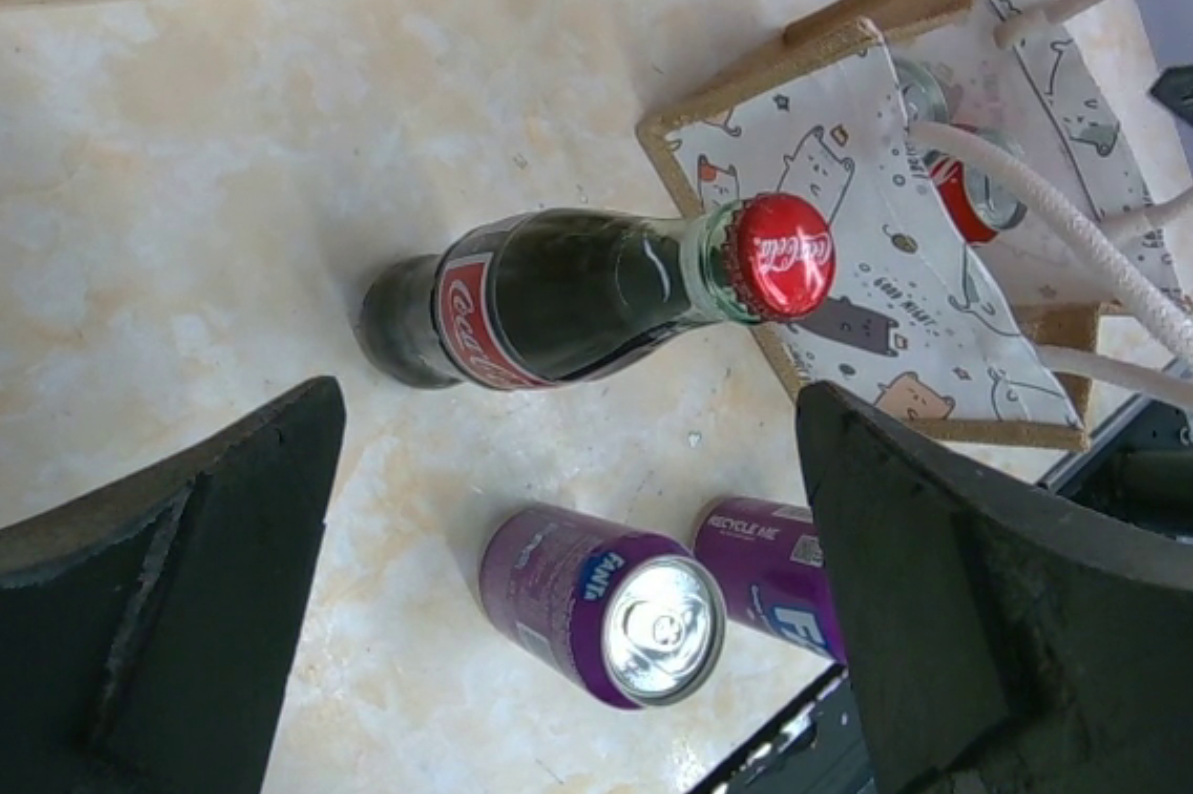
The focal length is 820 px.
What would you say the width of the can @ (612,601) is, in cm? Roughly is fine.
approx. 6cm
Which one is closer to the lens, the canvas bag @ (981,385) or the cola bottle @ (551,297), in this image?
the cola bottle
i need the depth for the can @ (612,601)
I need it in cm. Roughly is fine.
approx. 29cm
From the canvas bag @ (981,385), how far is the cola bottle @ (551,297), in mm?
approx. 260mm
